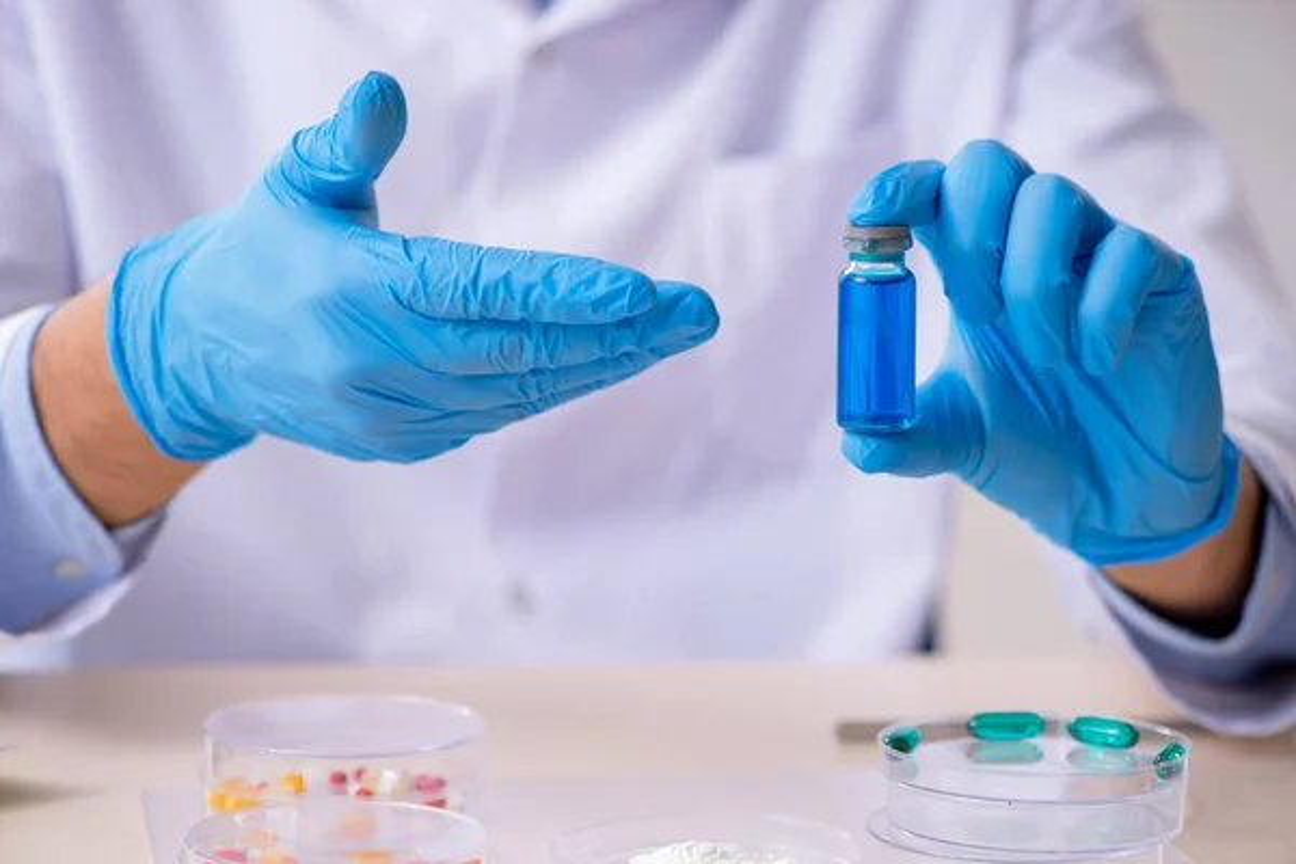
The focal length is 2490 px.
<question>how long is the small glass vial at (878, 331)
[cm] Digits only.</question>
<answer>6.1</answer>
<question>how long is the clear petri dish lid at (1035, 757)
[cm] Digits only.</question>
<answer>9.6</answer>
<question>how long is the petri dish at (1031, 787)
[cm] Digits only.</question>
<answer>9.0</answer>
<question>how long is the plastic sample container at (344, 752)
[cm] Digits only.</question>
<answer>8.4</answer>
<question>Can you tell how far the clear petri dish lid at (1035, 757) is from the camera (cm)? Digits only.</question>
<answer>78.9</answer>
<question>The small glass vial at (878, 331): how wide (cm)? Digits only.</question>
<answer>2.3</answer>
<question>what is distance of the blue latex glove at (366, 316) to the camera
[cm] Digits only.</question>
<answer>78.7</answer>
